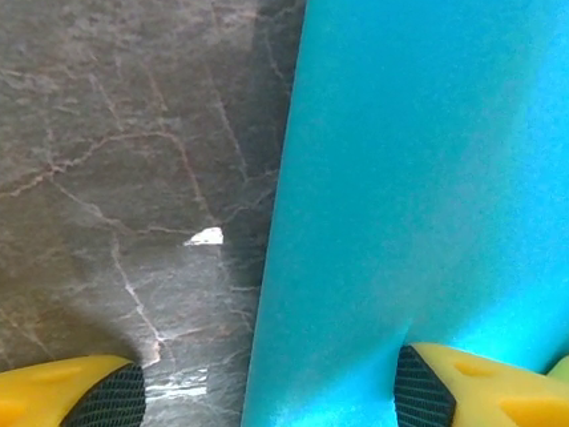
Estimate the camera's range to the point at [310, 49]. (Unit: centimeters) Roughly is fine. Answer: About 7cm from the camera.
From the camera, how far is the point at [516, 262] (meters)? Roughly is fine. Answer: Close to 0.10m.
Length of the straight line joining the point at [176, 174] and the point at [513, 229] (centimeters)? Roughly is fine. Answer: Roughly 6cm.
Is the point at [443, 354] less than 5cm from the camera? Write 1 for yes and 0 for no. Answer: 0
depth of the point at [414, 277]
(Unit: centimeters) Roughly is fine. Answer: Looks like 9cm.
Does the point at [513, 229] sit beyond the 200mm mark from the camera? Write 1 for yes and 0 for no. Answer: 0
